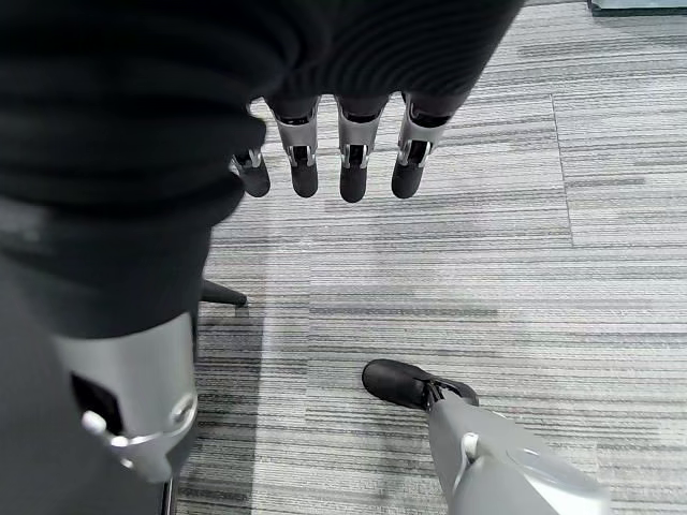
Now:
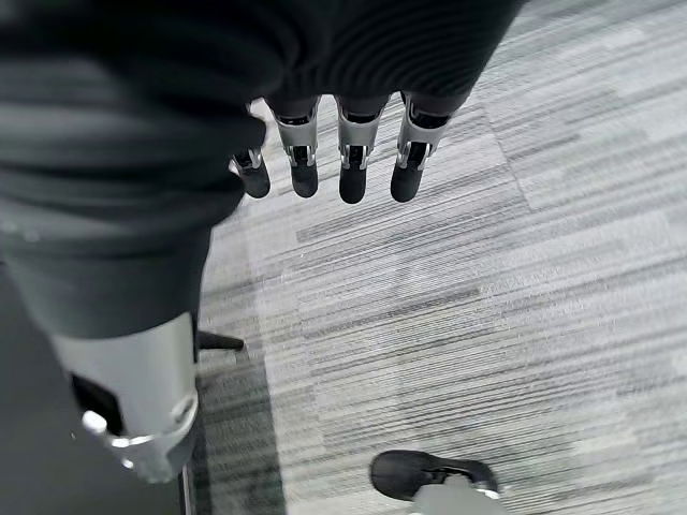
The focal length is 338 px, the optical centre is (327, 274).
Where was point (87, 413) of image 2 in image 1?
on the gripper
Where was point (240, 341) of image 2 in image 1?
[243, 297]
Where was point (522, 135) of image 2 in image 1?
[587, 164]
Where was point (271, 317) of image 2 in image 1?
[280, 281]
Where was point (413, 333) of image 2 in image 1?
[419, 336]
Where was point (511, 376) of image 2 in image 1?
[502, 401]
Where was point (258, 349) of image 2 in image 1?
[259, 309]
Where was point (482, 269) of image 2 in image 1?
[505, 292]
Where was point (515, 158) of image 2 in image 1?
[573, 186]
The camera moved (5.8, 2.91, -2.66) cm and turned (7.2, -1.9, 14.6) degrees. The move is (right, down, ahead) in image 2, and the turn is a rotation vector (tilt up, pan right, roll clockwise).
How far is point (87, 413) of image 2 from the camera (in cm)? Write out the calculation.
Same point in image 1: it moves with the camera, so can't triangulate
Estimated depth: about 6.8 cm
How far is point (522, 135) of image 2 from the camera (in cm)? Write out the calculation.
Same point in image 1: (587, 164)
Lens distortion: small
Corrected for the turn = (587, 164) rotated by (-7.2, 1.9, -14.6) degrees = (563, 146)
Parallax in x = 563 - 522 = 41 px
Pixels from centre = 563 - 327 = 236 px
Depth = (focal length * move right - pixels from centre * move ahead) / parallax = (338 * 5.8 - 236 * (-2.66)) / 41 = (1960.4 - (-627.76)) / 41 = 2588.16 / 41 = 63.1 cm
